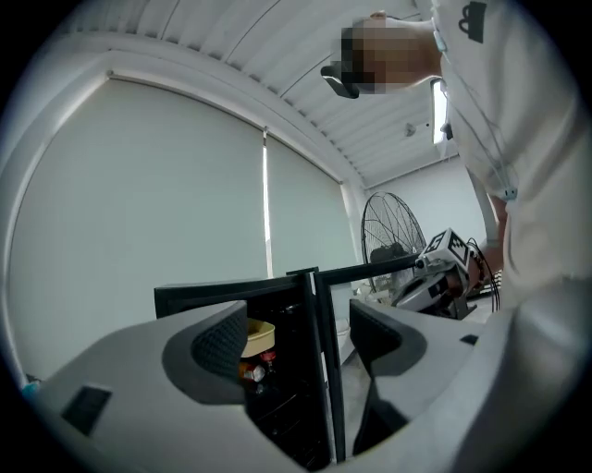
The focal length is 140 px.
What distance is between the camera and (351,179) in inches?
100.44

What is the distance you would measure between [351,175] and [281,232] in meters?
2.120

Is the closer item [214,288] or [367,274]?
[214,288]

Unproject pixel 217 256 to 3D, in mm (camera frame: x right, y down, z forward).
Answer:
(-506, 136, 806)

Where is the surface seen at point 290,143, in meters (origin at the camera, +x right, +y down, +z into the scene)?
(-0.090, -1.152, 1.571)

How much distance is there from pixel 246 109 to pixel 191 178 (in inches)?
38.77

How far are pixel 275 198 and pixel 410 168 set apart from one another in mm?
2960

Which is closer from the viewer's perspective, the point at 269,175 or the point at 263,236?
the point at 263,236

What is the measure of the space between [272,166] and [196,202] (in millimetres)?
840

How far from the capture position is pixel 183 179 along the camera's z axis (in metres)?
0.727

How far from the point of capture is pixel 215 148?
0.933 meters

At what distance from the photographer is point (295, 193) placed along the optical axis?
1486mm

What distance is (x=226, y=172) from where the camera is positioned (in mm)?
970

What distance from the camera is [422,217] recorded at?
2.246 metres

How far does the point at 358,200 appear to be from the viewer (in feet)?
8.120

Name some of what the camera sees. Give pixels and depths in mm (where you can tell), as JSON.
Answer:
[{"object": "fan", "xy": [388, 236]}, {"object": "yellow container", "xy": [258, 331], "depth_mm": 342}]

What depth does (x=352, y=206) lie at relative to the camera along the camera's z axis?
2367 mm
